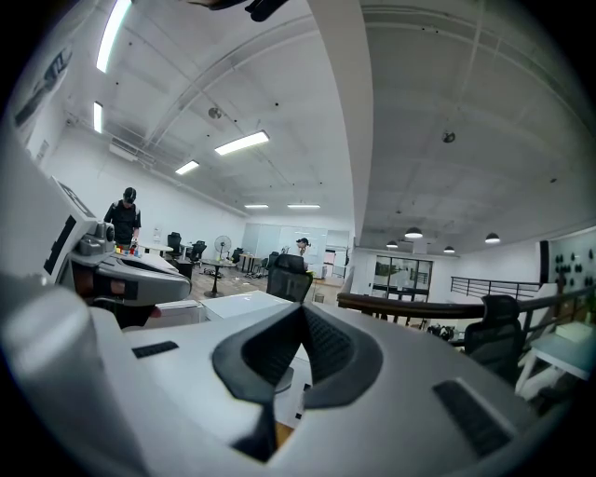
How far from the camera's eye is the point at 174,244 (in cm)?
406.6

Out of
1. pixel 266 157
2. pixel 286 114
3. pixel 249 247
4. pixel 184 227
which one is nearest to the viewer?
pixel 286 114

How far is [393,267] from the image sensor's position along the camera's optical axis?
18.433 feet

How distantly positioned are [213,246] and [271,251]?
8.575 feet

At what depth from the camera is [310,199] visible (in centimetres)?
579.8

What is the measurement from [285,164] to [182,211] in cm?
423.6

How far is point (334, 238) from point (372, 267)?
2766 millimetres

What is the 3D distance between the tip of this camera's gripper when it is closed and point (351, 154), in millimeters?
1378

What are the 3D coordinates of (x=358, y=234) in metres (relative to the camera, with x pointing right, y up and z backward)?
(1.897, 0.009, -4.439)

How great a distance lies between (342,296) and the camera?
0.71m

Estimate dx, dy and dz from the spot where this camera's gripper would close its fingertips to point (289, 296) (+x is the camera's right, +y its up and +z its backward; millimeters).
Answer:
(-124, -611, -1317)

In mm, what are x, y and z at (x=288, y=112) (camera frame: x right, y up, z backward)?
(-245, 2267, -2113)

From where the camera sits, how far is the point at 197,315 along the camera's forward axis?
29.2cm

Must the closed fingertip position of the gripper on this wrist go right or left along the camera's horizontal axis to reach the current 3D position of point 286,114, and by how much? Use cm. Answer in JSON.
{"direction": "left", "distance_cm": 27.7}

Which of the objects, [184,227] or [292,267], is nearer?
[292,267]

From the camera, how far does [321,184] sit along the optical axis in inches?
183.18

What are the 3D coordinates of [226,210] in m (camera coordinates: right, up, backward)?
(-3.489, 1.146, -6.067)

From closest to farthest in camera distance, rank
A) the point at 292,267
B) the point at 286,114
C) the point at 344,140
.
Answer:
the point at 292,267, the point at 286,114, the point at 344,140

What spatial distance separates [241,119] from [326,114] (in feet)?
5.69

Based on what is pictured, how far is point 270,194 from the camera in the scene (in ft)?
19.87

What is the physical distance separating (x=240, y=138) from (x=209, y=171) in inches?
152.18

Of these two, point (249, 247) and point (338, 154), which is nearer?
point (338, 154)

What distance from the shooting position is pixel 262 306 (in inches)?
15.74

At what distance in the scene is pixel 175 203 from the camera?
408.3 centimetres

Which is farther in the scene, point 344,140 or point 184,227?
point 184,227

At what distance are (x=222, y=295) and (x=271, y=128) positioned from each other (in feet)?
12.40

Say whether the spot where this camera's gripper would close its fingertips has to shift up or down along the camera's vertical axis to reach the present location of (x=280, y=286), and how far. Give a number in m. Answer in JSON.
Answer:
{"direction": "down", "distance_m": 0.512}
